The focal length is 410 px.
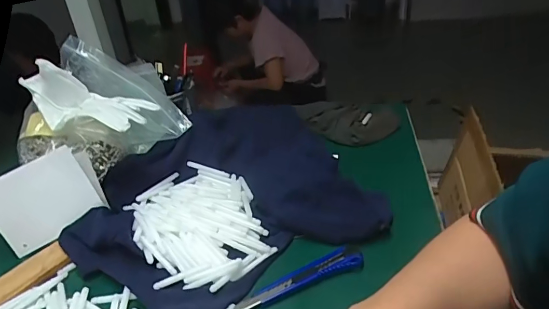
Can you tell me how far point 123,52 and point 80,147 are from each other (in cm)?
201.0

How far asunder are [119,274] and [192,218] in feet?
0.29

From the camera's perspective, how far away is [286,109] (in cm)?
62.4

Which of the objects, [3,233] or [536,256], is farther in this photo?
[3,233]

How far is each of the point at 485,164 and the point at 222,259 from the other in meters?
0.47

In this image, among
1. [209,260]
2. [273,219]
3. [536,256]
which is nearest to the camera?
[536,256]

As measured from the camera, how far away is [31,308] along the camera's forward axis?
379 millimetres

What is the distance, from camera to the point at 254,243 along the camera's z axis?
0.42 meters

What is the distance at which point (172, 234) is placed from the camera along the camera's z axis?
16.97 inches

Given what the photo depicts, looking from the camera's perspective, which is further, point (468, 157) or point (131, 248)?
point (468, 157)

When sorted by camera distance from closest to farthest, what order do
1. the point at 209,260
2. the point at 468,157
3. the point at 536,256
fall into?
1. the point at 536,256
2. the point at 209,260
3. the point at 468,157

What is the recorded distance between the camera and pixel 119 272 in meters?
0.40

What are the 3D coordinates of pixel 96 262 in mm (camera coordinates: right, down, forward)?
(-181, 110, 417)

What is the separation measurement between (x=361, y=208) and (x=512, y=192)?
5.87 inches

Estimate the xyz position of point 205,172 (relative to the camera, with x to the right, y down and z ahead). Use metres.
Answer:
(-0.086, 0.023, 0.510)

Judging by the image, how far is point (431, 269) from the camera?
0.31m

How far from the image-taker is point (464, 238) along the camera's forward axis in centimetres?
32.9

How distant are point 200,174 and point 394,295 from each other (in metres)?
0.30

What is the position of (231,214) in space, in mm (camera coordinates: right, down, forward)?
(-46, 64, 437)

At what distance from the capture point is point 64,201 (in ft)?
1.49

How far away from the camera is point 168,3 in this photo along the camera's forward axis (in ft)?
7.69

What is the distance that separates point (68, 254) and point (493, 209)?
40.8cm

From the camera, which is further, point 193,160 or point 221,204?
point 193,160
